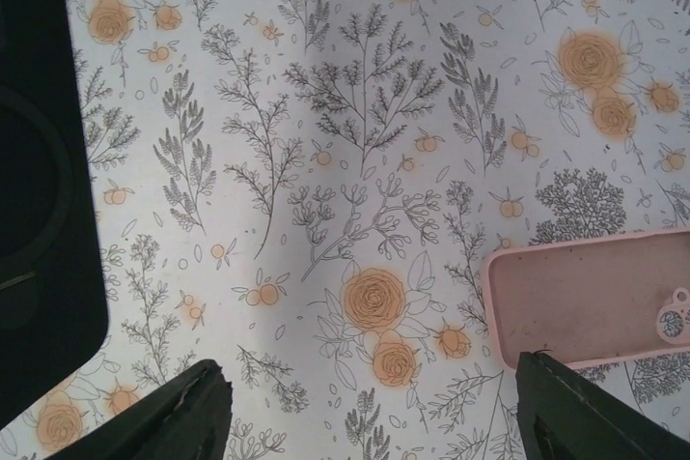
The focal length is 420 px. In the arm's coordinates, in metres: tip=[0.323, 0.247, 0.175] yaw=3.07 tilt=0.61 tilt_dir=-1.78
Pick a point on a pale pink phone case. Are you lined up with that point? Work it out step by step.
Pale pink phone case: at (598, 301)
Going straight down, the gripper lands at: (355, 329)
Gap right in the image ~ 0.153 m
Gap up in the image ~ 0.016 m
Image right, in the arm's axes = (cos(yaw), sin(yaw)) = (cos(3.07), sin(3.07)) = (-0.997, 0.072)
Image up, in the arm's axes = (-sin(yaw), cos(yaw)) = (-0.072, -0.997)
Move = gap right * image right + gap up * image up = 0.153 * (-0.997, 0.072) + 0.016 * (-0.072, -0.997) = (-0.154, -0.005) m
Goal = tip + move = (0.323, 0.247) + (-0.154, -0.005) = (0.169, 0.242) m
Distance to move = sqrt((-0.154)**2 + (-0.005)**2) = 0.154 m
Lined up (within 0.02 m)? 0.154 >= 0.02, so no
